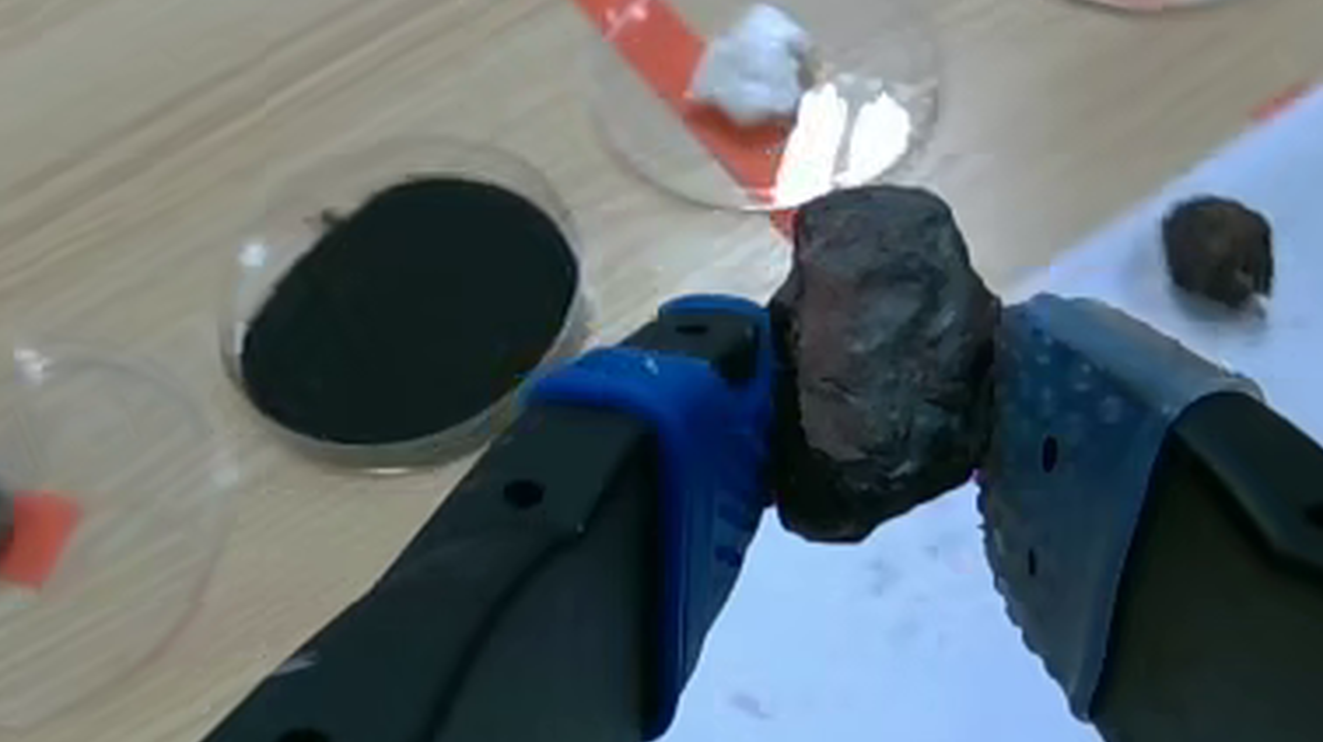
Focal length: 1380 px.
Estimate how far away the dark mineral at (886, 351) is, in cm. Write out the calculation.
Actual size ≈ 3.1 cm
Opposite edges: (883, 186), (889, 515)
Size in pixels = sqrt((889 - 883)^2 + (515 - 186)^2) = 329 px
Distance = focal length * actual size / size in pixels = 1380 * 3.1 / 329 = 13.0 cm
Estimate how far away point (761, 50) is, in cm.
34.5
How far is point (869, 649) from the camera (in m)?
0.278
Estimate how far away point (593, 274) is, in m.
0.331
